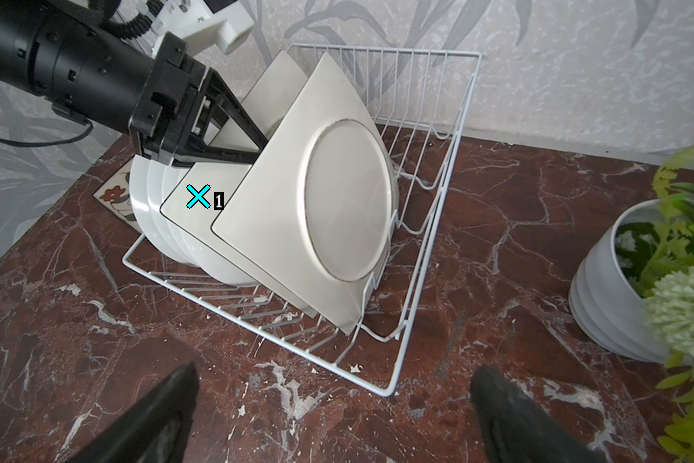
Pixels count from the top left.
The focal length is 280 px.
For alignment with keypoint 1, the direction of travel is left.
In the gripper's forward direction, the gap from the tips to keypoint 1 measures 0.15 m.
